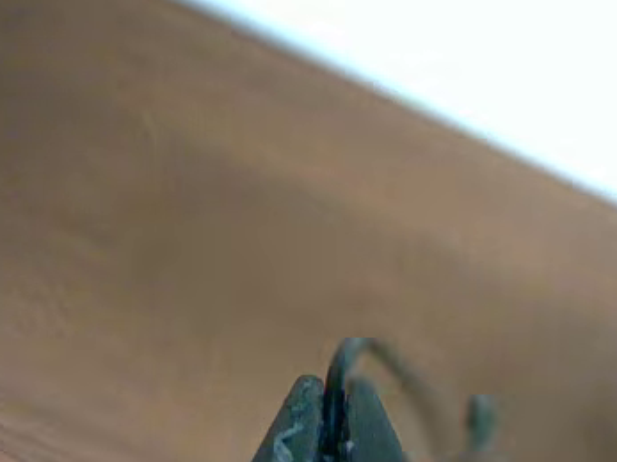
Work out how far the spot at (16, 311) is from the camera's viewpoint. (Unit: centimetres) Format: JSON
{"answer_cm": 41.2}

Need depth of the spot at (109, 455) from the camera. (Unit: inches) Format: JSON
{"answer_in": 15.3}

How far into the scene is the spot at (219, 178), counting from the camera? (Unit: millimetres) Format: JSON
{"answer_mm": 486}

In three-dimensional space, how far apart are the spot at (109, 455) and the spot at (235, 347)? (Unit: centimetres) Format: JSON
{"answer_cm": 10.7}

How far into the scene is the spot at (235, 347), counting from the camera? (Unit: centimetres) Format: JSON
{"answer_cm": 43.4}

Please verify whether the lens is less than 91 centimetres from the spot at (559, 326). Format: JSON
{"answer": true}

